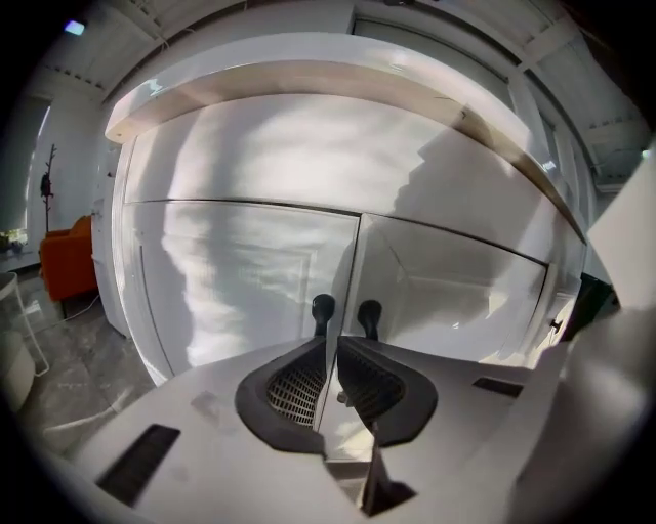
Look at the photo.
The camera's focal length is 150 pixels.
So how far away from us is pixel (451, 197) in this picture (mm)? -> 92 millimeters from the camera.
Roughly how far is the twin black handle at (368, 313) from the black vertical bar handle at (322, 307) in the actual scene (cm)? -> Close to 3.5 centimeters.
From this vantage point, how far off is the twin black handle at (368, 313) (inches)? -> Approximately 4.4 inches.
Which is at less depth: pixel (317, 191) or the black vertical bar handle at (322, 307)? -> Closer: pixel (317, 191)
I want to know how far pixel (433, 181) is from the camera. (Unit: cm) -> The depth is 8.7 centimeters.
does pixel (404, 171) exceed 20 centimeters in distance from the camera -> nope
